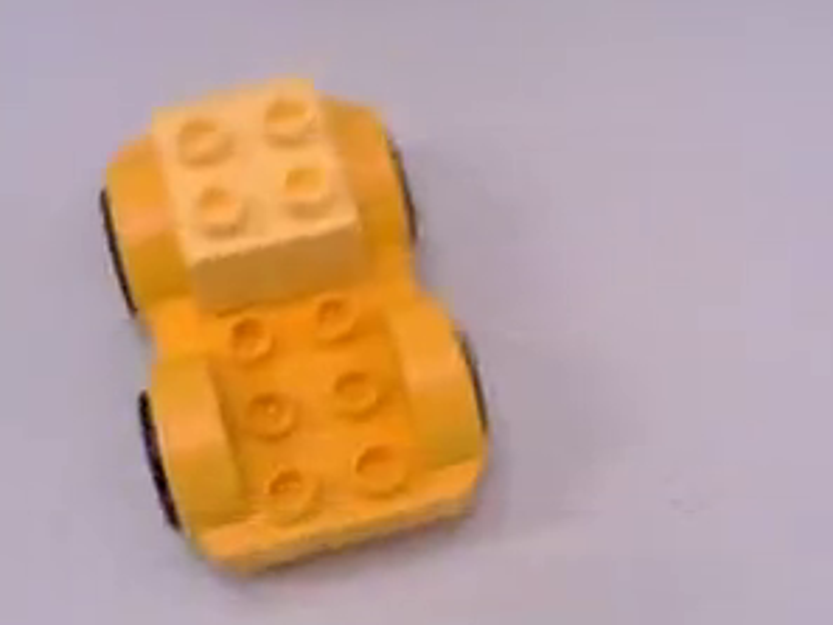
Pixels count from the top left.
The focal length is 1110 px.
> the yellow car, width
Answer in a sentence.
I'd say 5 cm.
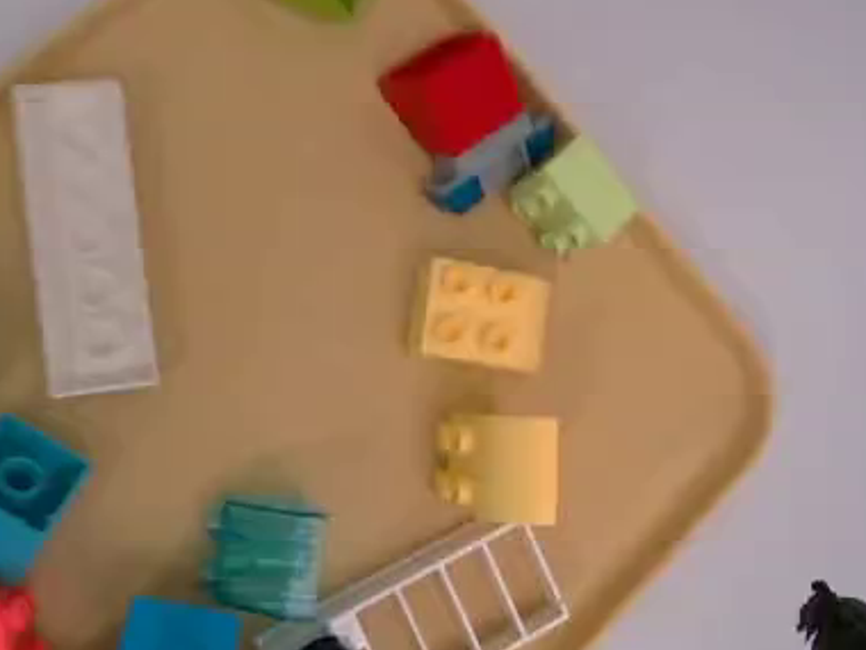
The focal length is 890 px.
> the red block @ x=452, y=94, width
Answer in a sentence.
I'd say 4 cm.
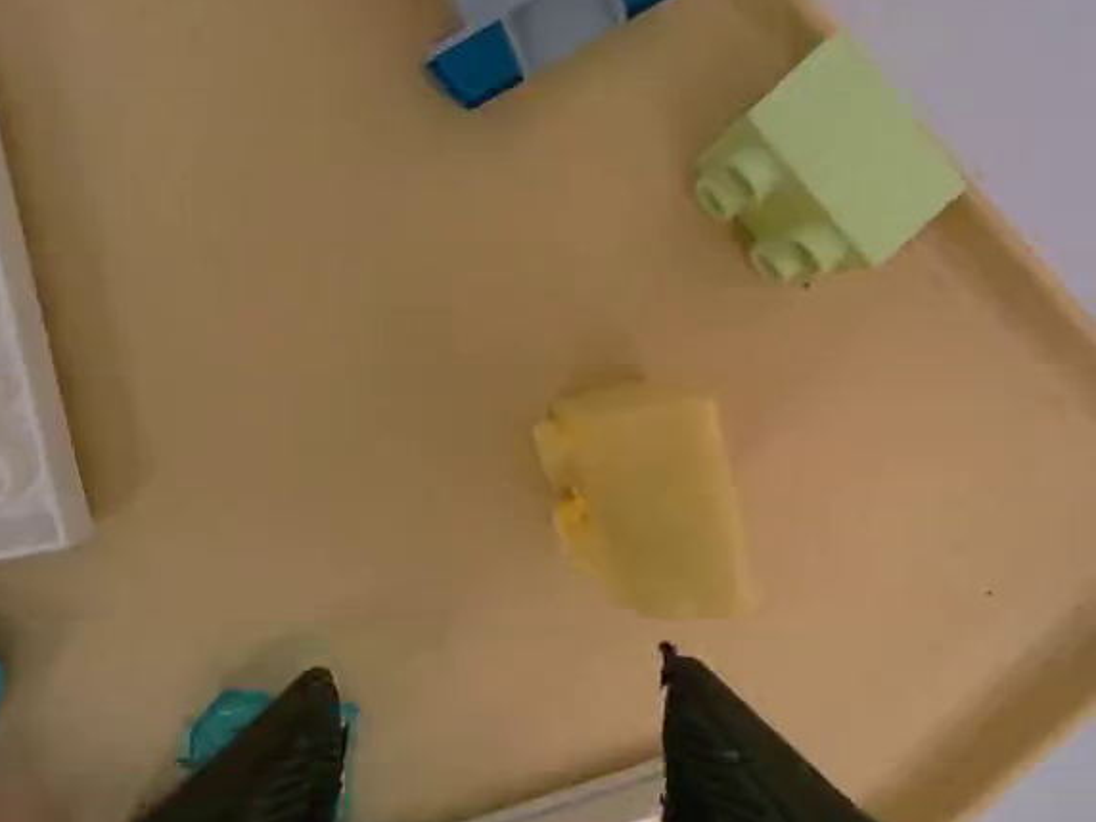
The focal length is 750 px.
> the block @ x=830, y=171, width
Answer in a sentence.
I'd say 3 cm.
